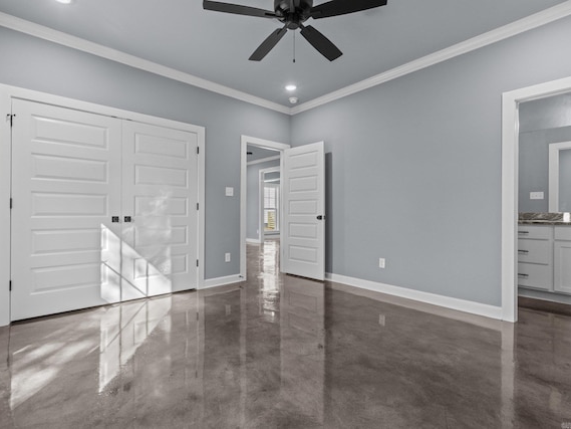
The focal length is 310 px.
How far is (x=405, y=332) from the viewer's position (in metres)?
2.80

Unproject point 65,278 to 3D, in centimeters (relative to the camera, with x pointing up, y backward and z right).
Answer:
(-67, -310, -228)

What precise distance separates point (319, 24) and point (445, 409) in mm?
3208

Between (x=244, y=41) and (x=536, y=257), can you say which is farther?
(x=536, y=257)

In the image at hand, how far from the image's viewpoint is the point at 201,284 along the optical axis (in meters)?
4.17

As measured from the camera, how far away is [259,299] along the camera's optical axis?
373 cm

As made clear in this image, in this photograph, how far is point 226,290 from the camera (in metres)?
4.11

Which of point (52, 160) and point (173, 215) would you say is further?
point (173, 215)

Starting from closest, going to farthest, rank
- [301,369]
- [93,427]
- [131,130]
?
1. [93,427]
2. [301,369]
3. [131,130]

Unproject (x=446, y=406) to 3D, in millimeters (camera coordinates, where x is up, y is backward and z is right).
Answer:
(-1053, -1740, 879)

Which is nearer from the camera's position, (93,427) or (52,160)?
(93,427)

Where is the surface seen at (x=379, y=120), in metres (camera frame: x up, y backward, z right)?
(1.27, -4.22, 1.26)

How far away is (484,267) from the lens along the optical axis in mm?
3306

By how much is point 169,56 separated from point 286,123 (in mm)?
2299

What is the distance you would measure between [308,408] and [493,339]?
6.23ft

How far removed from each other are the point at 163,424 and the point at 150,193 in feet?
9.07

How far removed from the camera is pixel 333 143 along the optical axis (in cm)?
478

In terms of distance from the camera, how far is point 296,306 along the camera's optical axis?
3474mm

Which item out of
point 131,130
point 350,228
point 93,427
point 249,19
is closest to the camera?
point 93,427

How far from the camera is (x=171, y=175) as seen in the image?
390 cm

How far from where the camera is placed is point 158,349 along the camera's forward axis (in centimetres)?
234

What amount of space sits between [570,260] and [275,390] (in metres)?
3.81

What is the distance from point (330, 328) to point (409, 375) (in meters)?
0.90
